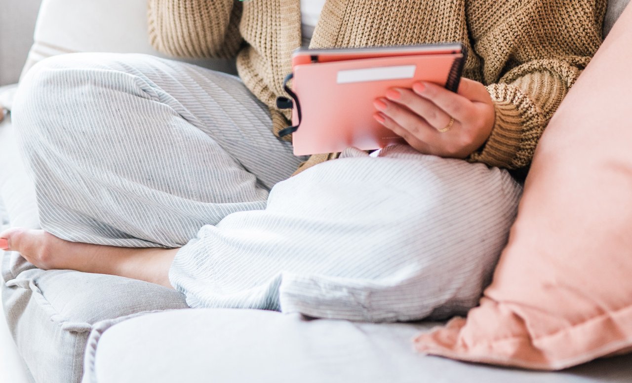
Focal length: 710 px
Q1. Need depth of the ribbed sweater cuff located at (510,130) from the camera.
A1. 0.919m

Q2. What is the range offset of the point at (596,21) behind the white label on tablet located at (376,74)?
A2. 0.205m

Q3. Would you say the pink tablet located at (356,91) lies more than 1.4m from where the camera is? Answer yes or no.
A3. no

